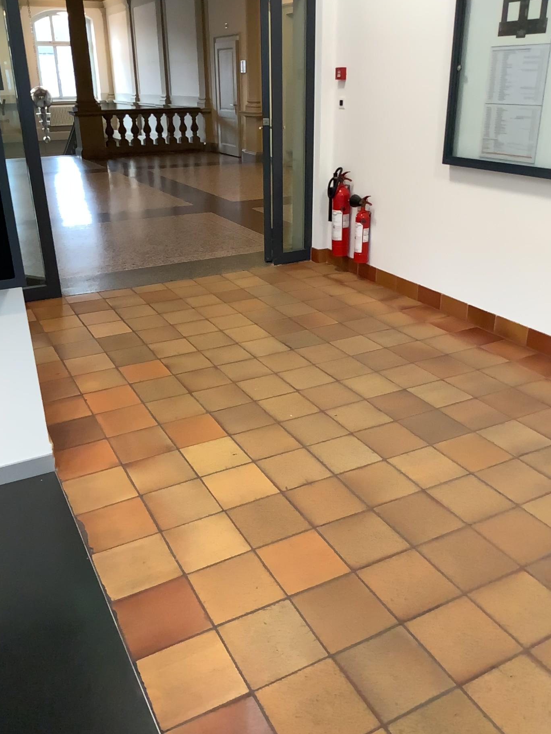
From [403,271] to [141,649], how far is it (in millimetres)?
3566

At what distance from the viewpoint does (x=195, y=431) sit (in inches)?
117

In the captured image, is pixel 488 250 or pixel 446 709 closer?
pixel 446 709

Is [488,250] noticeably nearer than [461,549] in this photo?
No

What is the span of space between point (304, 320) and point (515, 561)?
7.92 feet

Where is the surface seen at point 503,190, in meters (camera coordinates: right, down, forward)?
(1.35, -1.04, 3.78)

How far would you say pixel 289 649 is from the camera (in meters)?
1.84

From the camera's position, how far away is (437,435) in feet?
9.68

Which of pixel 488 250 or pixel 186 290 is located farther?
pixel 186 290

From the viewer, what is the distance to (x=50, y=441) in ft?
9.51

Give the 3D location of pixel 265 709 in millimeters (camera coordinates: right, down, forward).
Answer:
(-27, 884, 1675)

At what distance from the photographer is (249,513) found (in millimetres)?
2423

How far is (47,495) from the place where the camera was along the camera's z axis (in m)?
2.51

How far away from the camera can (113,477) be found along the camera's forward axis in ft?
8.63

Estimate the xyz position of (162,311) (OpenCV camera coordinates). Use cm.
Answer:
(-78, -39, 443)

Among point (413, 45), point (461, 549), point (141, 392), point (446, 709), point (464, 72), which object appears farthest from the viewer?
point (413, 45)

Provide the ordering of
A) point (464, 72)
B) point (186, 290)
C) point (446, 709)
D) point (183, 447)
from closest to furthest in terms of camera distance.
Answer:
point (446, 709), point (183, 447), point (464, 72), point (186, 290)

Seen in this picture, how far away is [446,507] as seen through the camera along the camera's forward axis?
245 cm

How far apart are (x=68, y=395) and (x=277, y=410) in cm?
108

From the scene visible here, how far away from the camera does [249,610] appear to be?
1.98 meters

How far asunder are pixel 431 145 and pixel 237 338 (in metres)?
1.82

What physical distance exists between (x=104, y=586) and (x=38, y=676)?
350mm

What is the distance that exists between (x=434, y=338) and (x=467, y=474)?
1.50 metres
